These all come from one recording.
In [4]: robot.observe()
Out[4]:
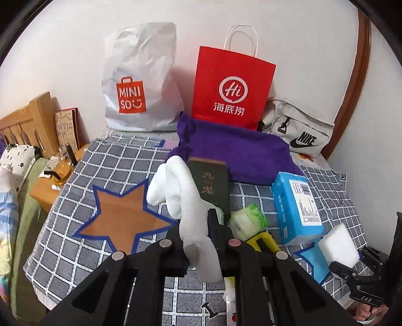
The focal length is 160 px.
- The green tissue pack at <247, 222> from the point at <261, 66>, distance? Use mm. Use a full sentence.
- The distance separating the green tissue pack at <247, 222> and the point at <261, 66> is roughly 412 mm.
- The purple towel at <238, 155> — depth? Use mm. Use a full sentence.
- The camera sees the purple towel at <238, 155> at a depth of 424 mm.
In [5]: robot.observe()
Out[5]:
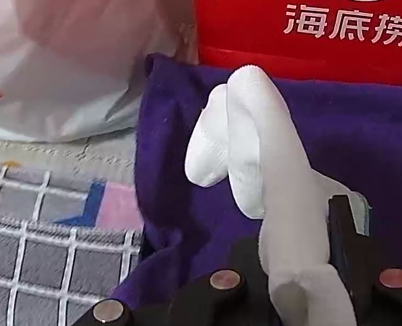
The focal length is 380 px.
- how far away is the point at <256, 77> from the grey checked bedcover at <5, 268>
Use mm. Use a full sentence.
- A straight line from the grey checked bedcover at <5, 268> to the point at <256, 77> would be 238 mm long.
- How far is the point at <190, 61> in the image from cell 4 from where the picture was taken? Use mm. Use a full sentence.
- In camera coordinates, the point at <190, 61> in the image from cell 4 has a depth of 423 mm.
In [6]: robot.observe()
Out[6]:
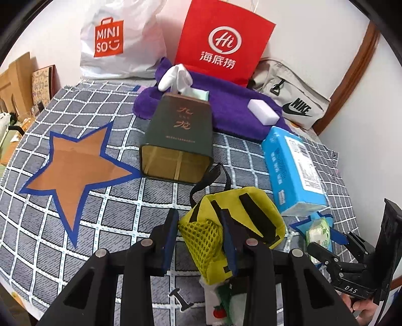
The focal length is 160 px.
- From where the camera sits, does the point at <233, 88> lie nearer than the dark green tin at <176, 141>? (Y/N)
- N.
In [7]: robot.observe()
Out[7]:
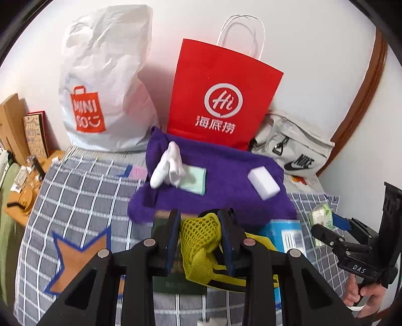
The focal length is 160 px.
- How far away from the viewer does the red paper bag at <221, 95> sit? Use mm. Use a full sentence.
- Along the camera's viewing axis, the red paper bag at <221, 95> is 299 mm out.
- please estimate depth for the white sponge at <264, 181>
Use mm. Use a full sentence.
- The white sponge at <264, 181> lies at roughly 358 mm from the camera.
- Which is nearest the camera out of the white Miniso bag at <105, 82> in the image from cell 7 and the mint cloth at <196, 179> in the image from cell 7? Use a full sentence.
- Measured from the camera, the closer of the white Miniso bag at <105, 82> in the image from cell 7 and the mint cloth at <196, 179> in the image from cell 7 is the white Miniso bag.
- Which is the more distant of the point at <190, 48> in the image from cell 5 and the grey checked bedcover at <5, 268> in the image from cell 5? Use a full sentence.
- Of the two, the point at <190, 48> in the image from cell 5 and the grey checked bedcover at <5, 268> in the image from cell 5, the farther is the point at <190, 48> in the image from cell 5.
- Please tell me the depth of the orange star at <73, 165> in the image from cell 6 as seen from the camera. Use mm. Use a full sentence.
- The z-distance from the camera to the orange star at <73, 165> in the image from cell 6 is 163 mm.
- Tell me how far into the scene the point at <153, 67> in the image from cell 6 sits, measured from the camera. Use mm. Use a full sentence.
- The distance between the lens and the point at <153, 67> in the image from cell 6 is 315 mm.
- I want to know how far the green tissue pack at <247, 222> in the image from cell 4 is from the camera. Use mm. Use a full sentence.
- The photo places the green tissue pack at <247, 222> in the image from cell 4 at a depth of 238 mm.
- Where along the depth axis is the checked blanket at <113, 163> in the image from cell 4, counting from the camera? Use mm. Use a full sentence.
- Relative to the camera, the checked blanket at <113, 163> in the image from cell 4 sits at a depth of 338 mm.
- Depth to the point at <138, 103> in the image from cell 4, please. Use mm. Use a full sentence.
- Measured from the camera, the point at <138, 103> in the image from cell 4 is 346 mm away.
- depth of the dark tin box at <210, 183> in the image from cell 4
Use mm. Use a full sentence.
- The dark tin box at <210, 183> in the image from cell 4 lies at roughly 258 mm from the camera.
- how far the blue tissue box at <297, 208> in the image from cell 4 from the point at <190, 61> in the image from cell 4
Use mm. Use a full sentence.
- A straight line from the blue tissue box at <297, 208> in the image from cell 4 to the point at <190, 61> in the image from cell 4 would be 531 mm long.
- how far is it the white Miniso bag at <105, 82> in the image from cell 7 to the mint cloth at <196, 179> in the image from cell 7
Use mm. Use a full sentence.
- Going straight from the white Miniso bag at <105, 82> in the image from cell 7 to the mint cloth at <196, 179> in the image from cell 7 covers 264 mm.
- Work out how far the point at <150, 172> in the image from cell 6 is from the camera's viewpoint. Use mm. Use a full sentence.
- The distance between the lens and the point at <150, 172> in the image from cell 6 is 185 mm.
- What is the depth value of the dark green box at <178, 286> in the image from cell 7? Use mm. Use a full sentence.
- The distance from the camera to the dark green box at <178, 286> in the image from cell 7 comes out to 152 mm.
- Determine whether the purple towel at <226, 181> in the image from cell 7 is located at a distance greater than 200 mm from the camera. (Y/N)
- Y.
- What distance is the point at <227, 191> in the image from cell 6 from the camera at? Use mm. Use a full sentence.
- The photo places the point at <227, 191> in the image from cell 6 at a depth of 145 mm.
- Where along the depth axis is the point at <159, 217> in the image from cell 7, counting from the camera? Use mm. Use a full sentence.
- Seen from the camera, the point at <159, 217> in the image from cell 7 lies at a depth of 210 mm.
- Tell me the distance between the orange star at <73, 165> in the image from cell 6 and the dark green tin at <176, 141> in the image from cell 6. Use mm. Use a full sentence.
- The segment joining the orange star at <73, 165> in the image from cell 6 and the dark green tin at <176, 141> in the image from cell 6 has a length of 154 mm.
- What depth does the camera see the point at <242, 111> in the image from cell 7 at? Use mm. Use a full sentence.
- The point at <242, 111> in the image from cell 7 appears at a camera distance of 329 mm.
